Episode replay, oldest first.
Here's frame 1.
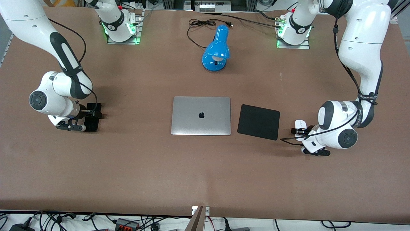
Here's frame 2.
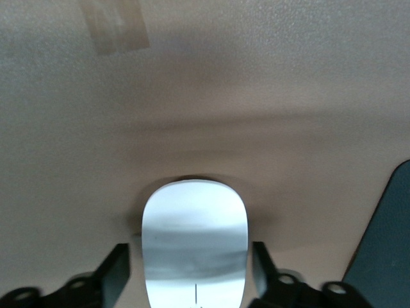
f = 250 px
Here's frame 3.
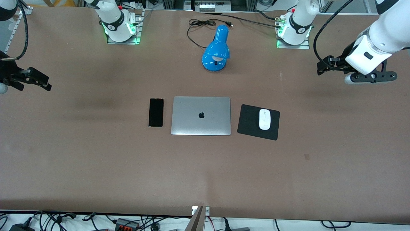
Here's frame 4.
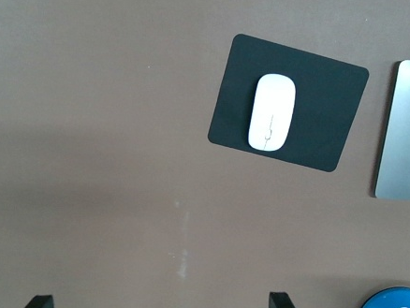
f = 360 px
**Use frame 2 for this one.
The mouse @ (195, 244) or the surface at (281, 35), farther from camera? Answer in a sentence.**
Between the surface at (281, 35) and the mouse @ (195, 244), the one that lies farther from the camera is the mouse @ (195, 244).

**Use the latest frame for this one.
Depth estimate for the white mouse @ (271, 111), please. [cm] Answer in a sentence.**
From where the picture was taken, the white mouse @ (271, 111) is about 52.6 cm away.

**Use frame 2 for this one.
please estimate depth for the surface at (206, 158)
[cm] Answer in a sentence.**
The z-distance from the camera to the surface at (206, 158) is 13.3 cm.

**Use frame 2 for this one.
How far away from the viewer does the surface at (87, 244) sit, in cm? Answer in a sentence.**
Seen from the camera, the surface at (87, 244) lies at a depth of 15.2 cm.

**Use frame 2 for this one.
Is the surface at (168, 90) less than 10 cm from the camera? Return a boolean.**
false

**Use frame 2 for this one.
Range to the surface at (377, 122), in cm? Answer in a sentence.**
Along the camera's viewing axis, the surface at (377, 122) is 13.0 cm out.

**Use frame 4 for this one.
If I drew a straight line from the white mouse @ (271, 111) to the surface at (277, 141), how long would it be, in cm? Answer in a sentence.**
Going straight from the white mouse @ (271, 111) to the surface at (277, 141) covers 4.6 cm.

